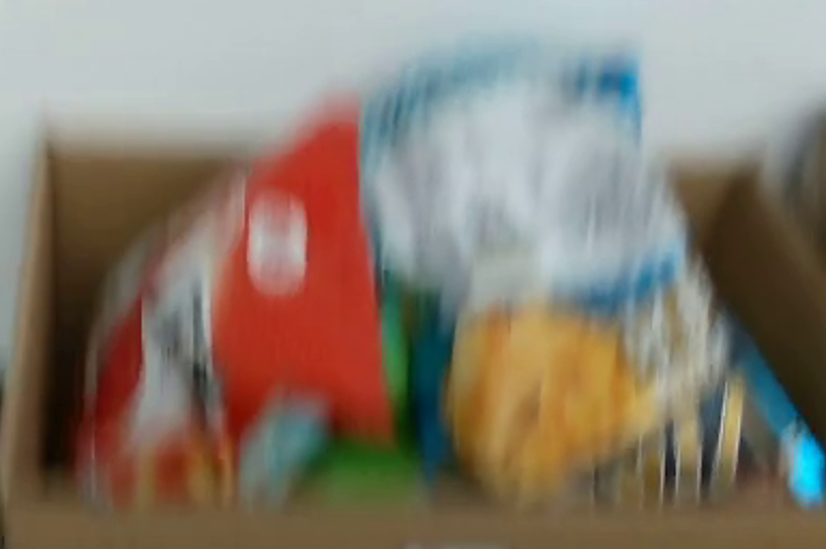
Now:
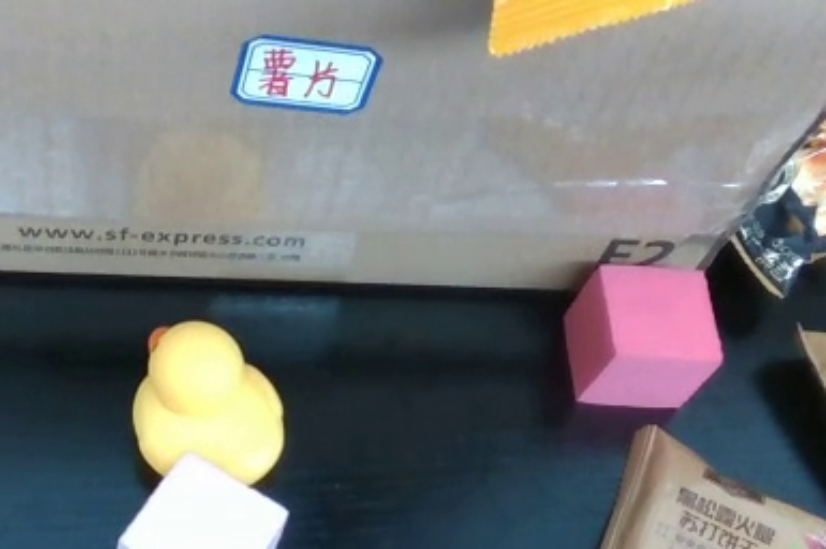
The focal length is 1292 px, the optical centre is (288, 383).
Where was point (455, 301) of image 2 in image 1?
out of view
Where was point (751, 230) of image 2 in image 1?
out of view
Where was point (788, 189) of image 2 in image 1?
out of view
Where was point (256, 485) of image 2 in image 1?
out of view
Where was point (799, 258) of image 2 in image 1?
out of view
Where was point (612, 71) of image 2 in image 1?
out of view
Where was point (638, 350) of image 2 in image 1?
out of view
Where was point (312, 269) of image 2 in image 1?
out of view
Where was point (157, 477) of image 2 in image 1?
out of view
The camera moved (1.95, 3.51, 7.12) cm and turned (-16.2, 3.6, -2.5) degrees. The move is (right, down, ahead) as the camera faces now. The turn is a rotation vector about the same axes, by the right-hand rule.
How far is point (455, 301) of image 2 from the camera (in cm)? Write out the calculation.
Same point in image 1: out of view, so can't triangulate
Depth by eye ~ 47.9 cm
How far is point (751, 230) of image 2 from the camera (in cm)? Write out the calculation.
Same point in image 1: out of view, so can't triangulate
Depth by eye ~ 49.8 cm
